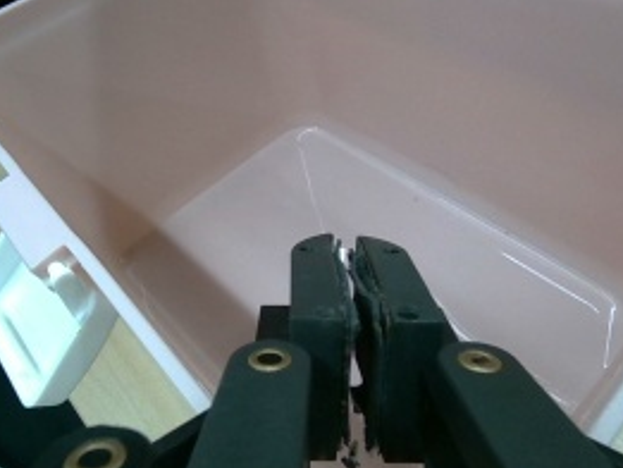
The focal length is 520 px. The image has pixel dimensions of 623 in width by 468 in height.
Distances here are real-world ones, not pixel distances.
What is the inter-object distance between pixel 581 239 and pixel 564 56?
0.275 feet

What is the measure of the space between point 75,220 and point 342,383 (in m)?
0.20

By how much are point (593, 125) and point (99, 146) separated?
196 mm

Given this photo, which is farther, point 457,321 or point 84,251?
point 457,321

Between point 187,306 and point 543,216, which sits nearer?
point 543,216

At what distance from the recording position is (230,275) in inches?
10.00

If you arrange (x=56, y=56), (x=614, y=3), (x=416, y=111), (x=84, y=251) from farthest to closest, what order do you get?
1. (x=416, y=111)
2. (x=56, y=56)
3. (x=614, y=3)
4. (x=84, y=251)

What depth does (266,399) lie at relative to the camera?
0.200ft

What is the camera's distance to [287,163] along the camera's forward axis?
0.976ft

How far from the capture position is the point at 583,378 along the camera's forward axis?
0.652 ft

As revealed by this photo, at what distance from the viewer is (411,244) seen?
0.820 feet

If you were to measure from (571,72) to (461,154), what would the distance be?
71mm

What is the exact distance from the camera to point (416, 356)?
0.07 m

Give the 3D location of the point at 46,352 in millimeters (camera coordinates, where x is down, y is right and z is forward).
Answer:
(27, -60, 116)

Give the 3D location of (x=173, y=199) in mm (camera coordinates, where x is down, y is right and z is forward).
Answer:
(-18, -74, 278)

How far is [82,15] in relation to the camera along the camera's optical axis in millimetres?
197

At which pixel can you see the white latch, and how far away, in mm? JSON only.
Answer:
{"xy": [34, 306], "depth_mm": 124}

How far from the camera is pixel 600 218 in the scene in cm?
20.2
